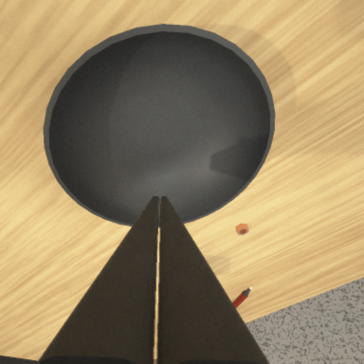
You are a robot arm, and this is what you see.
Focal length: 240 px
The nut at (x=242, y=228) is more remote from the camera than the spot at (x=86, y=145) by 11.2 centimeters.
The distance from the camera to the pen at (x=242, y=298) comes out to 40.6 centimeters.
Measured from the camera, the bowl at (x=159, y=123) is 18.5 centimeters away.
